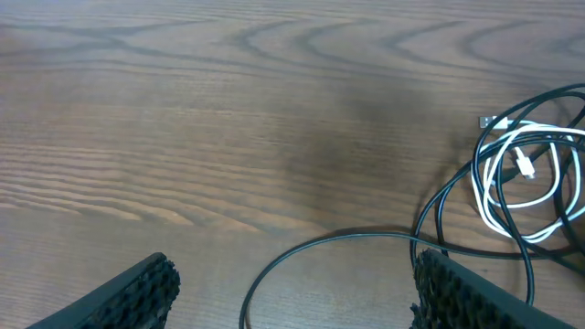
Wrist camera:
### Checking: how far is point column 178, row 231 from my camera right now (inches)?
~12.3 in

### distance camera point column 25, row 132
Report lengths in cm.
~38.0 cm

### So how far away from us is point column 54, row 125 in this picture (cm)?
~38.0 cm

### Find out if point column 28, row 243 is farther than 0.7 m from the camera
no

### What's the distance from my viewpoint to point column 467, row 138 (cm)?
~31.9 cm

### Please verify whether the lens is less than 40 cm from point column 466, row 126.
yes

